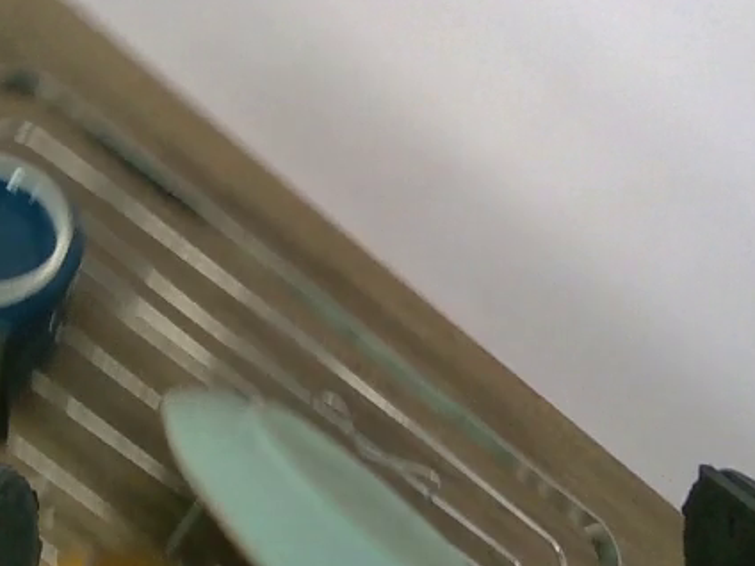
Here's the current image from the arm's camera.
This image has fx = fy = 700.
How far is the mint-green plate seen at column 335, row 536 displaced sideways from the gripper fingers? Left: 0.8 centimeters.
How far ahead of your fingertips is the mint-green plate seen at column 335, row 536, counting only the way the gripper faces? 10.3 centimeters.
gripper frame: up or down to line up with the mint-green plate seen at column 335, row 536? Down.
